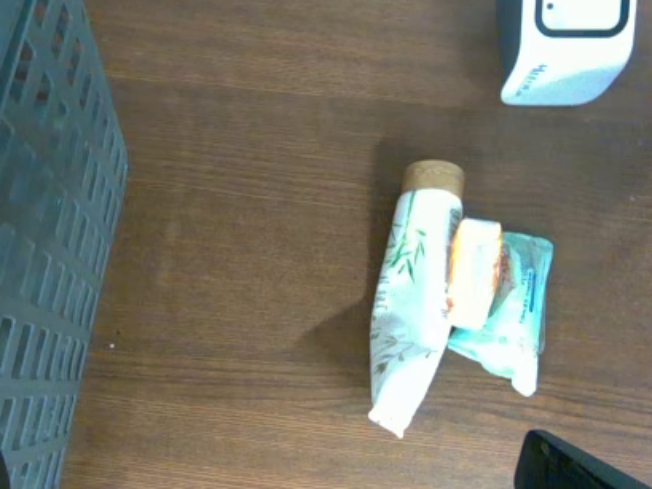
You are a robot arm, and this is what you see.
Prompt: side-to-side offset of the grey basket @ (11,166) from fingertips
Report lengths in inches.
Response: left: 4.4 in

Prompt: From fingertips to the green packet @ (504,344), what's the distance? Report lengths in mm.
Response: 331 mm

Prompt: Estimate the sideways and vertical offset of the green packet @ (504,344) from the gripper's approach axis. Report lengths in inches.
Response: right: 6.8 in, down: 5.3 in

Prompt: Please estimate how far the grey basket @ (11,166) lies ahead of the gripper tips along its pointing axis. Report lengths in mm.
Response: 153 mm

